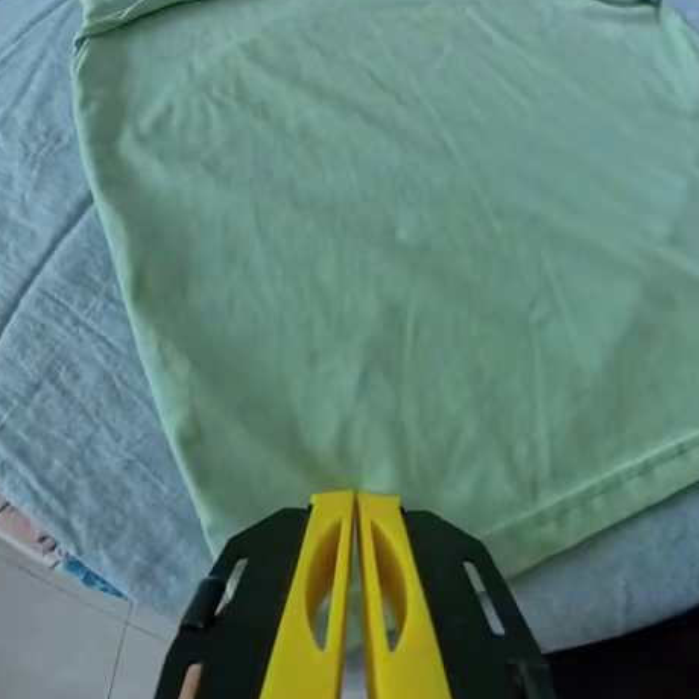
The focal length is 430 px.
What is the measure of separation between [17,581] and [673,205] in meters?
1.692

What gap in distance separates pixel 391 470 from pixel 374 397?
0.121ft

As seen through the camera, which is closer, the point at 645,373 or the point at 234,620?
the point at 234,620

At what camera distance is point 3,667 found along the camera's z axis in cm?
86.8

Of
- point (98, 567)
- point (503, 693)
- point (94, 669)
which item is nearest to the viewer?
point (503, 693)

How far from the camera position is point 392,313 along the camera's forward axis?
0.744 feet

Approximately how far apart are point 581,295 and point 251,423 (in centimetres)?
19.8

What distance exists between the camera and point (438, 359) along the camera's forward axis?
22.0cm

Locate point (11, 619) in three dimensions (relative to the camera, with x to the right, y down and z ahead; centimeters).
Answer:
(-113.8, 76.1, 93.8)

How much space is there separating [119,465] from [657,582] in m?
0.314

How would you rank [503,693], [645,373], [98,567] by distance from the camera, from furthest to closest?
[645,373]
[98,567]
[503,693]

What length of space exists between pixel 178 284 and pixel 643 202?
306 mm

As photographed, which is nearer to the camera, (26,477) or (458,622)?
(458,622)

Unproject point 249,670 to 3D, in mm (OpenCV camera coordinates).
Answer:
(-18, 53, 57)

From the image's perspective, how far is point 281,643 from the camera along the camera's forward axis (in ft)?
0.208

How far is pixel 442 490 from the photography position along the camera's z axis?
198mm

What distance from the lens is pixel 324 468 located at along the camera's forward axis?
0.199 m

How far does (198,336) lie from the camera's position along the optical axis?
21.9 cm

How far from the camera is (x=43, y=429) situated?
0.674 feet

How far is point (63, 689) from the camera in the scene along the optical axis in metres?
0.870

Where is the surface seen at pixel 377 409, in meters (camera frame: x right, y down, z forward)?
(0.014, 0.029, 0.210)

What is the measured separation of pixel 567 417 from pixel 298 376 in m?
0.143

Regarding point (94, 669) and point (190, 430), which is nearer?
point (190, 430)
